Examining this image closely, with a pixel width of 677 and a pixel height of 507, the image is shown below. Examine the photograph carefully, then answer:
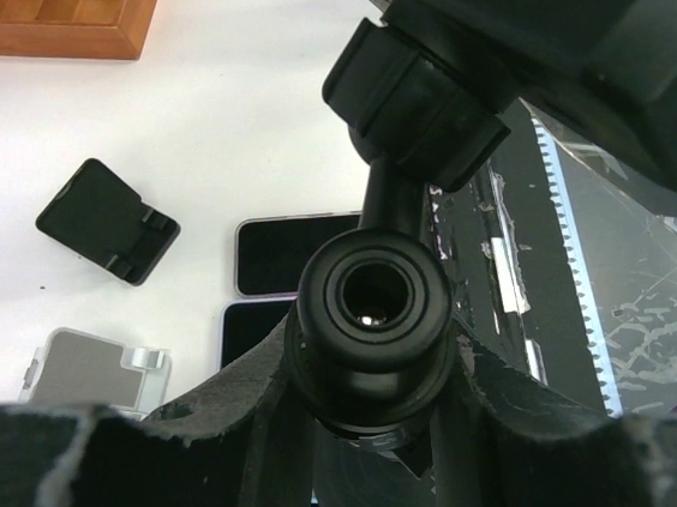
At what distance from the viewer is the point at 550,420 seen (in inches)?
2.62

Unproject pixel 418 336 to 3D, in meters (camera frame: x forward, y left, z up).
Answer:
(0.094, -0.015, -0.015)

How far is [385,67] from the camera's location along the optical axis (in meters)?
0.112

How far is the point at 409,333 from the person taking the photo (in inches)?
3.70

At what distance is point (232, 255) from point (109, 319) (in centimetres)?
12.0

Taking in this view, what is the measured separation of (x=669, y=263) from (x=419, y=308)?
43.9cm

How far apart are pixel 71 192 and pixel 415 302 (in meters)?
0.387

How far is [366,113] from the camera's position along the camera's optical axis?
0.380 feet

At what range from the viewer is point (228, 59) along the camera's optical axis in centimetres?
56.5

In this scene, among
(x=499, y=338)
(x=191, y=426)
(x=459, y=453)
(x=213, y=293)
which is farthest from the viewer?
(x=213, y=293)

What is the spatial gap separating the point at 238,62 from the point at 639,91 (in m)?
0.545

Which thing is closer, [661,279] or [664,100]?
[664,100]

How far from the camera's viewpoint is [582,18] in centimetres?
7.3

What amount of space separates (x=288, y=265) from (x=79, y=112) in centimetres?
29.2

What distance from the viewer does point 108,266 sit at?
0.475m

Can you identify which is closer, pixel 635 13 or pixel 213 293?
pixel 635 13

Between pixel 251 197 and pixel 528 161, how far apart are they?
0.268m

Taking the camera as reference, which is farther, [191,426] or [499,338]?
[499,338]

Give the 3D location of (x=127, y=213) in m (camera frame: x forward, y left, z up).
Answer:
(0.467, 0.182, 0.035)

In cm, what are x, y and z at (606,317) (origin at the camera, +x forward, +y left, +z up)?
(42.6, -23.0, -5.5)

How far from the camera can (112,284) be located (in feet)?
1.603

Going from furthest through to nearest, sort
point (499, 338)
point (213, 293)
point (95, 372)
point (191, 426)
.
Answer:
point (213, 293) → point (499, 338) → point (95, 372) → point (191, 426)

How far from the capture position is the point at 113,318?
0.477 meters
